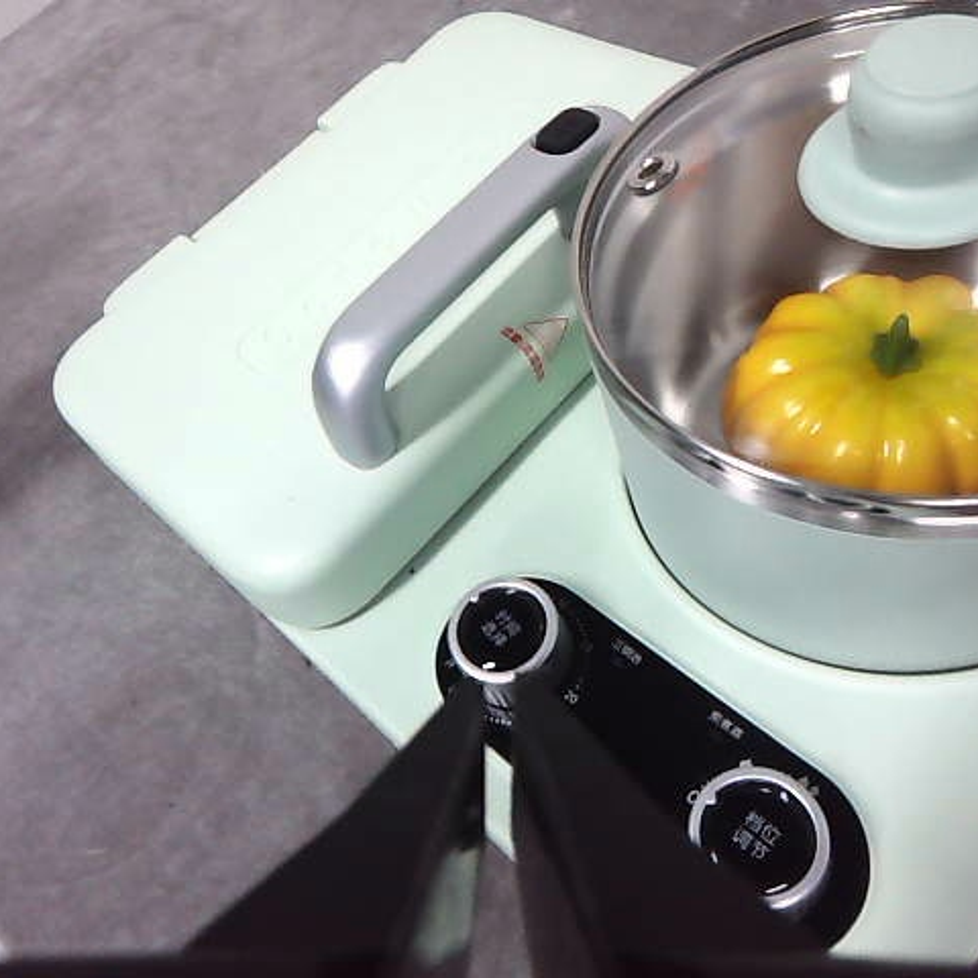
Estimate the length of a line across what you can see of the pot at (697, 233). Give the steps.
Actual size ~ 15.3 cm
Edge pixels: (722, 60), (722, 616)
Size in the image = 616 - 60 = 556 px
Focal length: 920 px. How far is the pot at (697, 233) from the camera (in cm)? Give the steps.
Distance = focal length * actual size / size in the image = 920 * 15.3 / 556 = 25.3 cm
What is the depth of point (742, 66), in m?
0.250
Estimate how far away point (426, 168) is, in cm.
36.0
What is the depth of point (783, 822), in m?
0.218
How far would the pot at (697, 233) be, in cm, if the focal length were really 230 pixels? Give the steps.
Distance = focal length * actual size / size in the image = 230 * 15.3 / 556 = 6.3 cm
